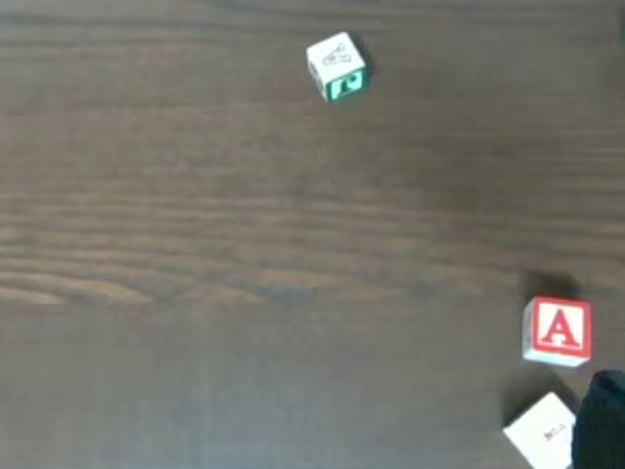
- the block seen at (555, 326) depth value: 37.2 cm
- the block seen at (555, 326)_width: 3.5 cm
